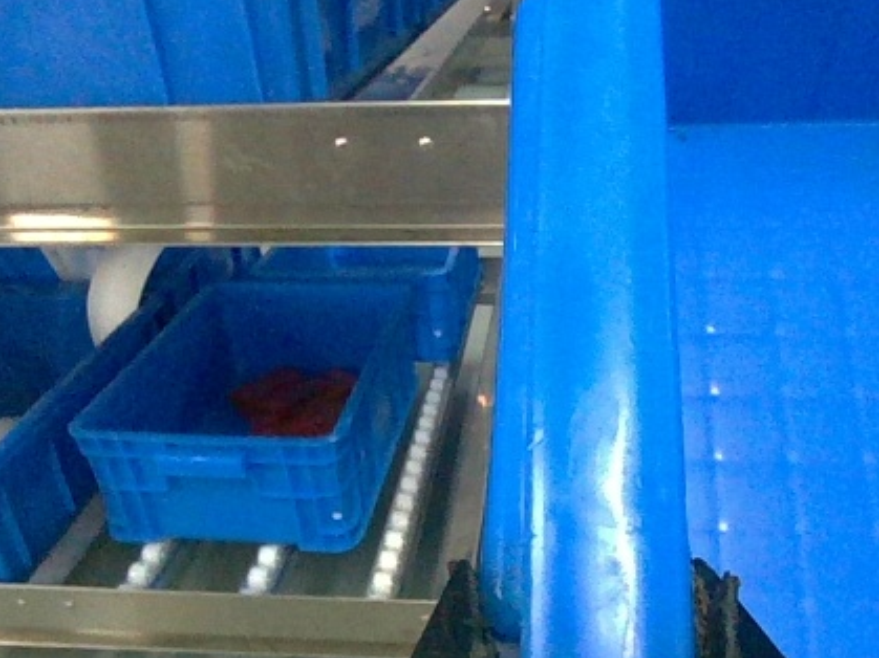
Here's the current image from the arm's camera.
**Question:** Does the blue crate at (179, 466) fit in 16 cm of space side to side? Answer yes or no.
**Answer:** no

**Question:** What's the depth to the blue crate at (179, 466)? No need to be exact.
**Answer:** about 91 cm

